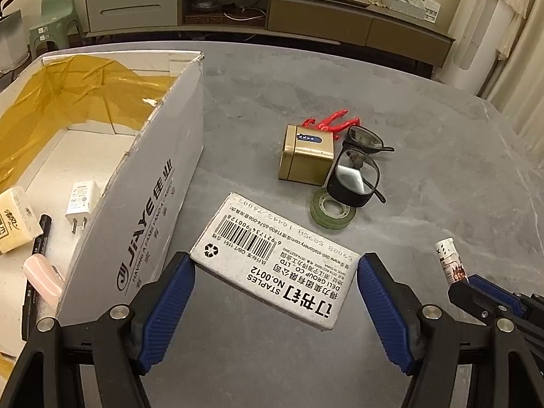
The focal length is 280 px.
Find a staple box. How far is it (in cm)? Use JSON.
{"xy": [274, 261], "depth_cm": 11.1}
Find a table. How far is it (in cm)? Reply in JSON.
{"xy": [434, 158], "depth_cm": 37.3}
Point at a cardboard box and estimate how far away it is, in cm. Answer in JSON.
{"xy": [150, 203], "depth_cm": 17.4}
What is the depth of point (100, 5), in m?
1.11
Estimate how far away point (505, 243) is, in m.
0.28
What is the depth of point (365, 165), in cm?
33.8
